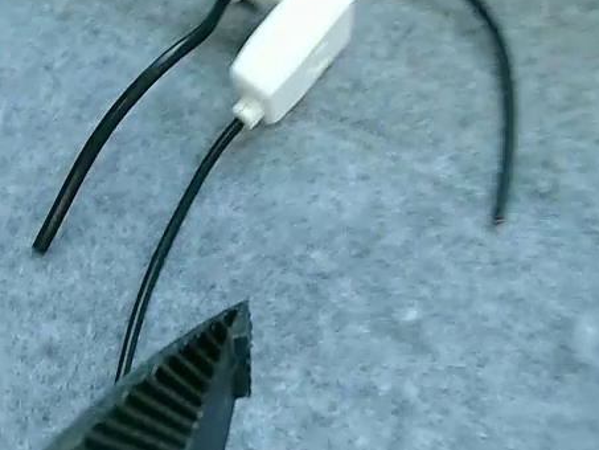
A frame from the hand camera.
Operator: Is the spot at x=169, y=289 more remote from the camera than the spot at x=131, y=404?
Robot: yes
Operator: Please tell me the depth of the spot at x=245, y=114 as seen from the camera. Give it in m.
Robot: 0.209 m
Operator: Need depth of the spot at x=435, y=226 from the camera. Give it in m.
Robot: 0.205 m
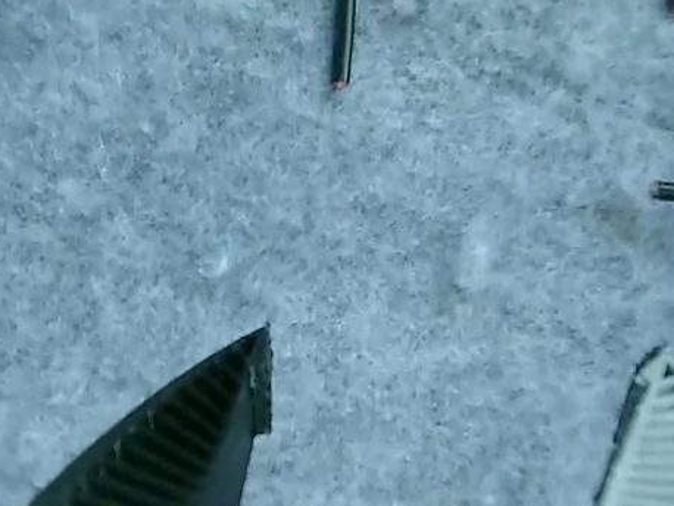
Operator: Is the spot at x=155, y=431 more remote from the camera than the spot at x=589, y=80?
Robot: no
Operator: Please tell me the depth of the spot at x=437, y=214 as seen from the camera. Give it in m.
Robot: 0.142 m
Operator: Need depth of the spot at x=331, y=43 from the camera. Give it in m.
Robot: 0.140 m
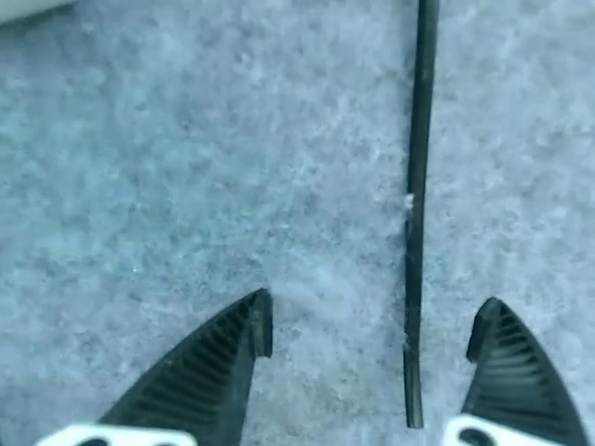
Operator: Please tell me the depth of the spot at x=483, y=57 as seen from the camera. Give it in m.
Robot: 0.118 m
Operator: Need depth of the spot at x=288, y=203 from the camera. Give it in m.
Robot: 0.123 m
